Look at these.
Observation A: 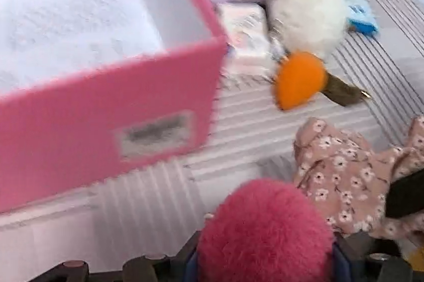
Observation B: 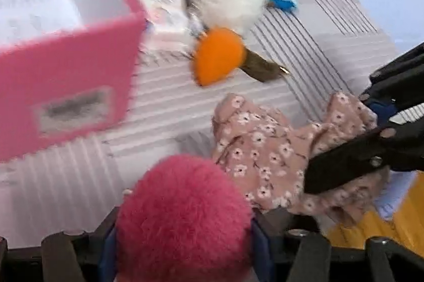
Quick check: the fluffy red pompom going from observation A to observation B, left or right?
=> left
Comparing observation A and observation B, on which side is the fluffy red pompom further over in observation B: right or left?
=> left
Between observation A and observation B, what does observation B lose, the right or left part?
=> left
